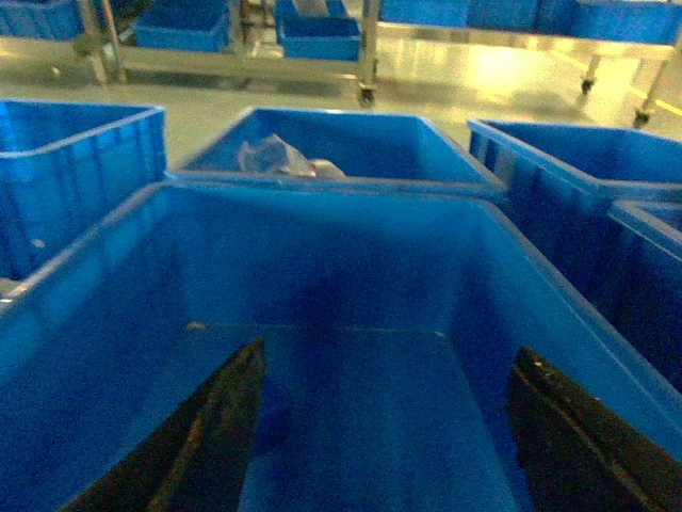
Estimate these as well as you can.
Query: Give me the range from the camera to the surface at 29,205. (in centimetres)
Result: It's 48.7 centimetres away.
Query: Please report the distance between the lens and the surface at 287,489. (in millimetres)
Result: Around 314 millimetres.
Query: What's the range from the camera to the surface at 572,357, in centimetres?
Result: It's 24.4 centimetres away.
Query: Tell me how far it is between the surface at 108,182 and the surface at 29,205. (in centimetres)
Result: About 15.1 centimetres apart.
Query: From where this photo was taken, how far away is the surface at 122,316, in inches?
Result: 12.6 inches, roughly.
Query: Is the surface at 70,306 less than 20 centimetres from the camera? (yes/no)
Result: no
